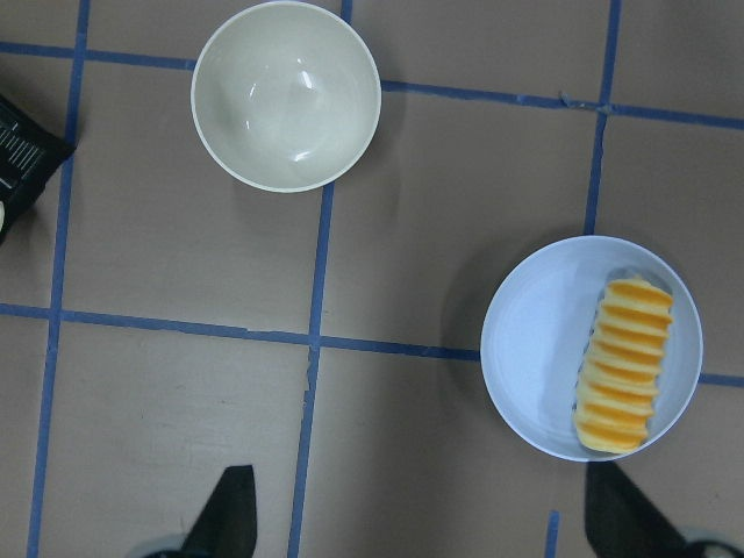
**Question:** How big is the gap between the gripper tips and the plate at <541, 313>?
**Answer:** Distance is 367mm.

